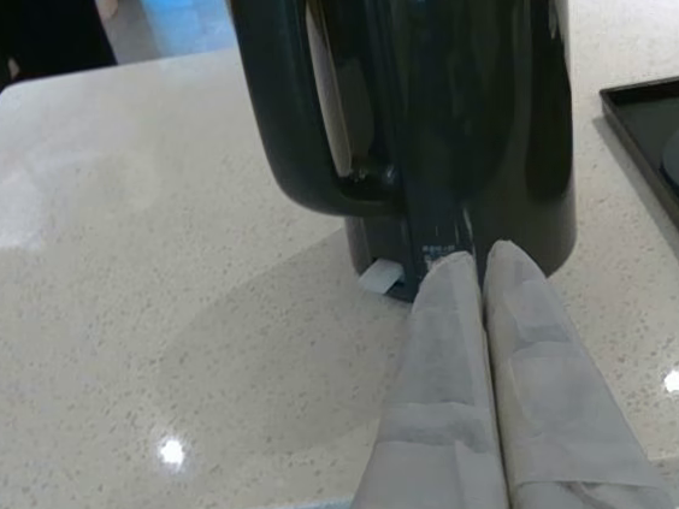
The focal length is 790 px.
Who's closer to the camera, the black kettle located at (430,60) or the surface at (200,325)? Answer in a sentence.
The nearer one is the black kettle located at (430,60).
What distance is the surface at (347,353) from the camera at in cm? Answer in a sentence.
The depth is 41.8 cm.
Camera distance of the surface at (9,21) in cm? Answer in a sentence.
The camera is 160.9 cm from the surface at (9,21).
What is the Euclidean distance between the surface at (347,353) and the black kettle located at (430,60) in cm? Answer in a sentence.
I get 15.9 cm.
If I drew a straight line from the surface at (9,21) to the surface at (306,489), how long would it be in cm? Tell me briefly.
Best guess: 150.6 cm.
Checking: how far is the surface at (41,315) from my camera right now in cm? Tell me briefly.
Close to 50.8 cm.
